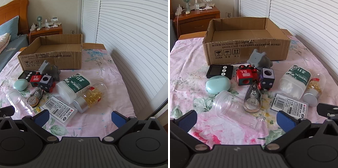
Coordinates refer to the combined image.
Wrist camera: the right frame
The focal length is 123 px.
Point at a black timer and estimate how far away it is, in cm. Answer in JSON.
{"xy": [219, 71], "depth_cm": 33.0}
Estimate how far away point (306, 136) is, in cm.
8.0
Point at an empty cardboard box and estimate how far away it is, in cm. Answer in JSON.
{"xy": [246, 49], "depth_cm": 33.1}
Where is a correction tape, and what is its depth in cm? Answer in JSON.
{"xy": [252, 100], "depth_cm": 26.1}
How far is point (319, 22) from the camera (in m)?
0.44
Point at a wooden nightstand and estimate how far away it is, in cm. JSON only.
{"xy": [197, 16], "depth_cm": 103.1}
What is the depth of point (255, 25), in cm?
51.4
